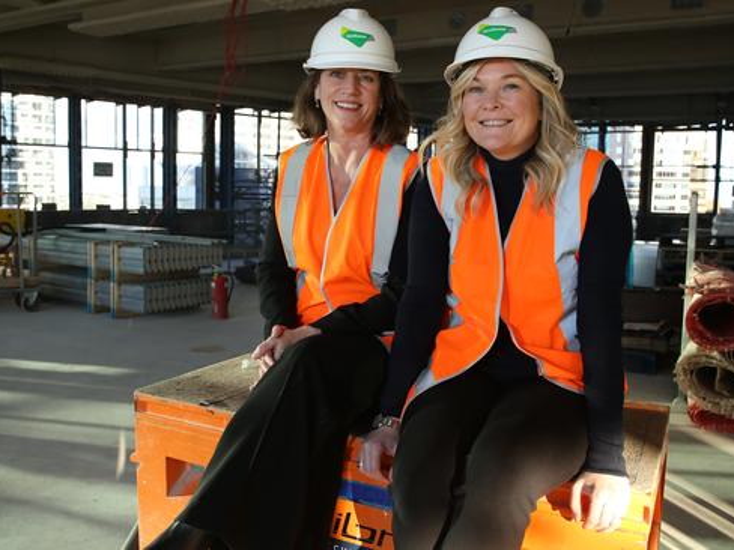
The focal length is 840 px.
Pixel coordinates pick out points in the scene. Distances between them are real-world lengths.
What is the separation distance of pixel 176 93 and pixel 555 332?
1913 cm

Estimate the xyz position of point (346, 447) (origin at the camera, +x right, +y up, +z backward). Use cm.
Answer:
(-7, -55, -270)

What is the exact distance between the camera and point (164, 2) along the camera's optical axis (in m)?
11.3

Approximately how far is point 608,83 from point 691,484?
49.8 ft

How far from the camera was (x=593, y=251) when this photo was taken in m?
2.51

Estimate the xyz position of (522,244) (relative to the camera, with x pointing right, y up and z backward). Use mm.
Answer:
(479, 95, -2609)

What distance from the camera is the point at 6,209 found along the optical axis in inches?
527

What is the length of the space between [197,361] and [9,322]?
3577 millimetres

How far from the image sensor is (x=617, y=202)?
2.55m

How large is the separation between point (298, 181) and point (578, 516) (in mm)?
1718

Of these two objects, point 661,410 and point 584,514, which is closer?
point 584,514

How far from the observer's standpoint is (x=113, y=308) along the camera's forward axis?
37.3 ft

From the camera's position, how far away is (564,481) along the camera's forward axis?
2317 mm

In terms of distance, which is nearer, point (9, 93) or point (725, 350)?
point (725, 350)

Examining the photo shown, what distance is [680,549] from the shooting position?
4240 mm

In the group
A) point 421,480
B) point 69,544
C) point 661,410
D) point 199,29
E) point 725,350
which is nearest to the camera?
point 421,480

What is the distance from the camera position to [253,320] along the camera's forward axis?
11565 millimetres

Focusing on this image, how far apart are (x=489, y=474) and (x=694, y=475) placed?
3813 millimetres

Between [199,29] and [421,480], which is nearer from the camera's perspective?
[421,480]

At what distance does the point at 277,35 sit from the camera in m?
14.6

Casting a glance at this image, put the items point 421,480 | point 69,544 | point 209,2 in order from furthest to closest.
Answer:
point 209,2, point 69,544, point 421,480

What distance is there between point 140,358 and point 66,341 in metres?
1.37

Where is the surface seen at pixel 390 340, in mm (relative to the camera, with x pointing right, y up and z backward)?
(84, -236, -3039)
